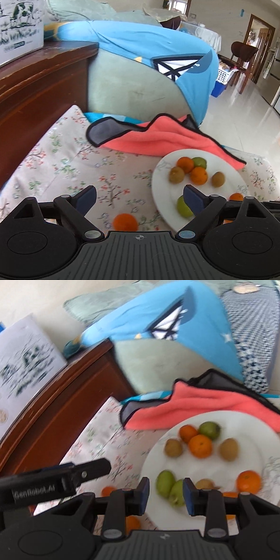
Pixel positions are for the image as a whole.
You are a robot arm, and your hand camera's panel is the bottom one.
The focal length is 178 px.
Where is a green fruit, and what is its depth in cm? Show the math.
Location: (177, 494)
Endpoints: (175, 483), (176, 506)
Apparent size = √((176 − 175)² + (506 − 483)²) = 23 px
Physical size ≈ 2.8 cm
Depth = focal length × physical size ÷ apparent size = 178 × 2.8 ÷ 23 = 21.7 cm
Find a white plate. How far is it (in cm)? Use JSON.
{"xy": [274, 451], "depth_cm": 19.6}
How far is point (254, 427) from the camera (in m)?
0.234
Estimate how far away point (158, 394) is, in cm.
45.1
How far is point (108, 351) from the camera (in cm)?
42.2
